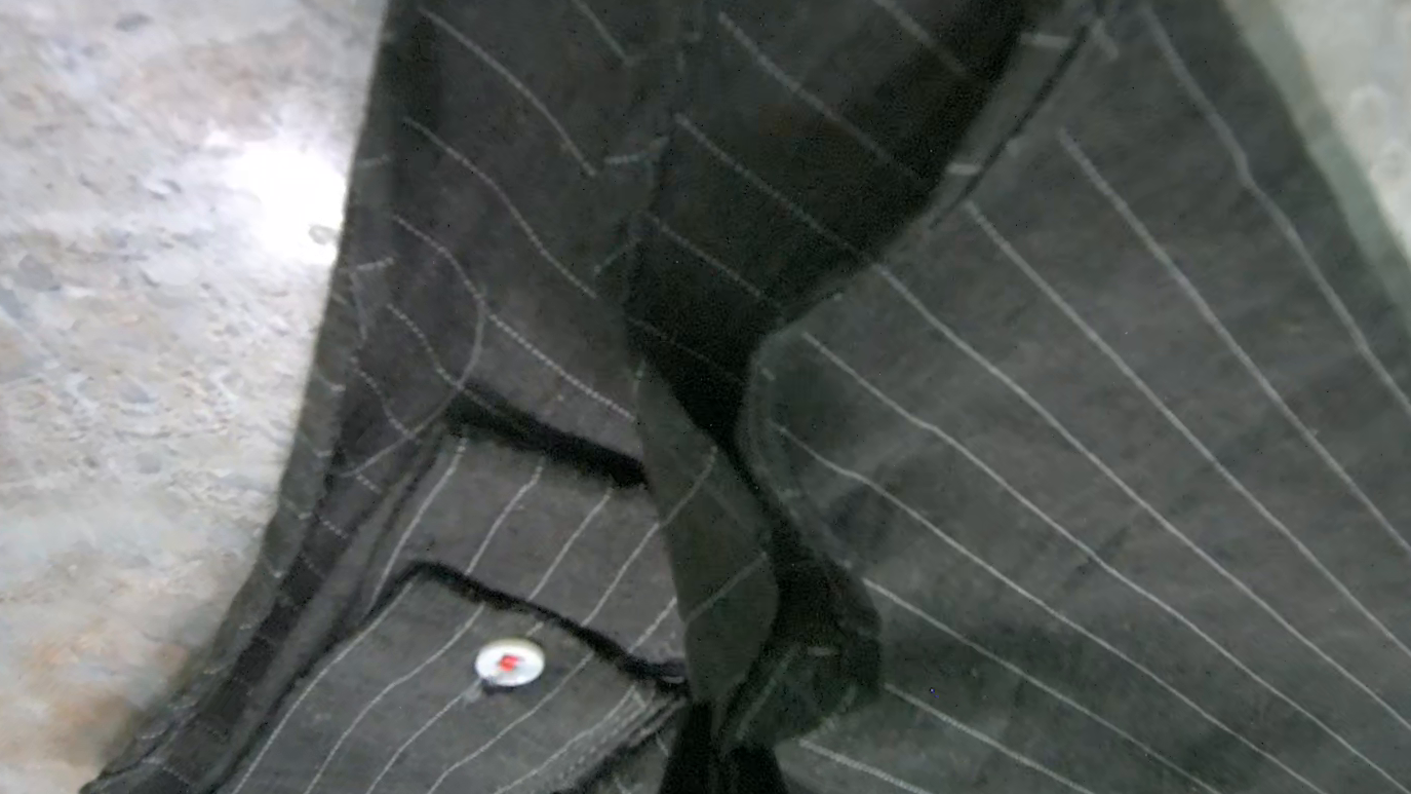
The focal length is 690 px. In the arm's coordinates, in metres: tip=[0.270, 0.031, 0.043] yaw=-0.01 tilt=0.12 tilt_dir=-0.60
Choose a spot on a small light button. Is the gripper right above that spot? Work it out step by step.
Small light button: pixel (508, 663)
Going straight down, the gripper lands at: (691, 577)
Error right in the image ≈ -0.032 m
Error up in the image ≈ -0.014 m
Image right, in the arm's axes = (cos(yaw), sin(yaw)) = (cos(-0.01), sin(-0.01)) = (1.000, -0.010)
Image up, in the arm's axes = (-sin(yaw), cos(yaw)) = (0.010, 1.000)
Move = error right * image right + error up * image up = -0.032 * (1.000, -0.010) + (-0.014) * (0.010, 1.000) = (-0.032, -0.014) m
Target = tip + move = (0.270, 0.031) + (-0.032, -0.014) = (0.238, 0.017) m
Length of the move = sqrt((-0.032)^2 + (-0.014)^2) = 0.035 m
Lined up (within 0.02 m)? 0.035 >= 0.02, so no
